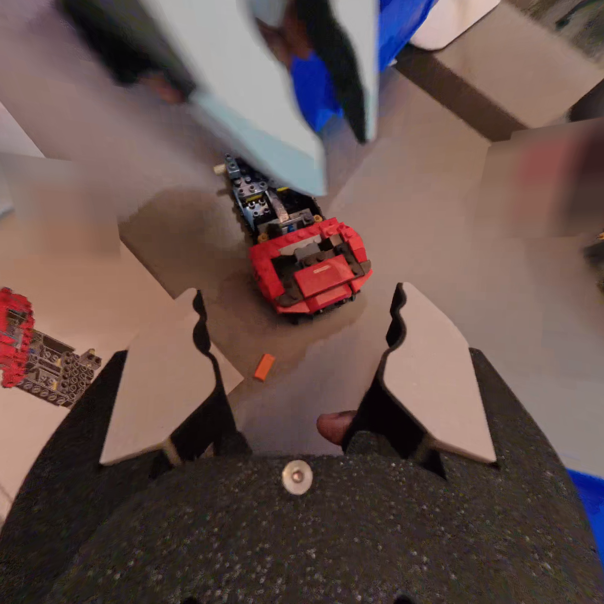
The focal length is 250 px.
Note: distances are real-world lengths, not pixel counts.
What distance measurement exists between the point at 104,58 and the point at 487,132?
0.292 m

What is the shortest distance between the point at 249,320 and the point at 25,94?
243 millimetres

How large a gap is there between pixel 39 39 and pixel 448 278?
37.8 centimetres

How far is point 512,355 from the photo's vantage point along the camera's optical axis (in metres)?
0.178

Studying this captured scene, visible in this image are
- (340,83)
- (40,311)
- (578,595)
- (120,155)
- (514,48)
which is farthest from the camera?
(514,48)

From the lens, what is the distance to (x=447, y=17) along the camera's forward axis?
268 millimetres

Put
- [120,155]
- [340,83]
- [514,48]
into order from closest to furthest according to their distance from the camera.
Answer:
[340,83] → [120,155] → [514,48]

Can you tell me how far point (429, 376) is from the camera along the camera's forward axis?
7.5 centimetres

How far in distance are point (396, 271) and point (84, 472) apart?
0.186 m

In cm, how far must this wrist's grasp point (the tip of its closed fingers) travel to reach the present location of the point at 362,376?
7.4

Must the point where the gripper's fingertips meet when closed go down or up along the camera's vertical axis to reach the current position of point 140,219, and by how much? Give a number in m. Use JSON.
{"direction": "up", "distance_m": 0.047}

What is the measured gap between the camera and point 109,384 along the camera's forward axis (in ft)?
0.238

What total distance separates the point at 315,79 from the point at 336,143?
0.054 metres

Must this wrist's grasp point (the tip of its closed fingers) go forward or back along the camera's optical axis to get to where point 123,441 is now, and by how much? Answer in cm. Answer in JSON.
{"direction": "back", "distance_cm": 8.4}

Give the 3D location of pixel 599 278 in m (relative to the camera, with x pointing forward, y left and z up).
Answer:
(0.203, -0.239, 0.019)

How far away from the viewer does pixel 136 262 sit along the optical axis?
6.55 inches

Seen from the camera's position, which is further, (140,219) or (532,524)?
(140,219)

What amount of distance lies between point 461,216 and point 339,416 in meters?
0.189

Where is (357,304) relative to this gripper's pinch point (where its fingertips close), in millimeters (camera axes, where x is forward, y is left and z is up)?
(33, -40, -11)

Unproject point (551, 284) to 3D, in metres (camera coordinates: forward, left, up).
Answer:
(0.197, -0.194, 0.013)

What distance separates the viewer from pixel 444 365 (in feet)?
0.255

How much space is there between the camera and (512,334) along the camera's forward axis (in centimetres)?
18.2

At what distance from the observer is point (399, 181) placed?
8.22 inches

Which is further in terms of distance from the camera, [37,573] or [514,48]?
[514,48]

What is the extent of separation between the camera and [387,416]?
6.9cm

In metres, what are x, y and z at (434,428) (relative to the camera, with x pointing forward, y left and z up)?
(0.062, -0.032, -0.031)
